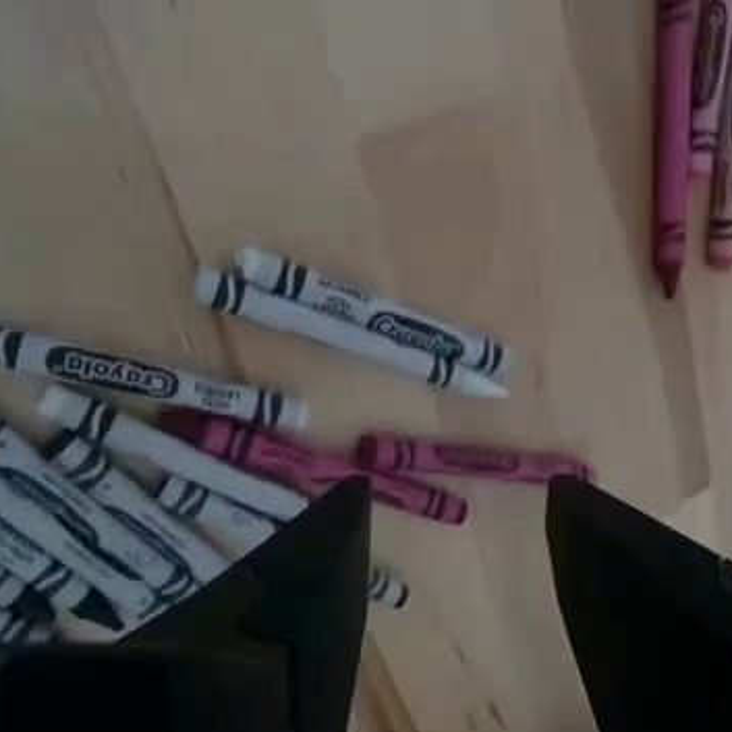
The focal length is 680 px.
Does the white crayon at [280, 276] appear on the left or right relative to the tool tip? That's left.
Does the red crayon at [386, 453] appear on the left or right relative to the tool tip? That's left.
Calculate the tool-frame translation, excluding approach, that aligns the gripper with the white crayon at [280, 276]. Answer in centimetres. You'd move 4.0 centimetres to the left and 2.1 centimetres up.
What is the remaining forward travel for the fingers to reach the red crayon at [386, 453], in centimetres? That'd be 7.4 centimetres.
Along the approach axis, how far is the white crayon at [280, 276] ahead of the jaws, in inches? 2.6 inches or so.
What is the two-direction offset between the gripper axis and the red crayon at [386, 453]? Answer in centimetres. Aligning the claw with the red crayon at [386, 453] in the tool frame takes 1.5 centimetres to the left and 3.0 centimetres down.
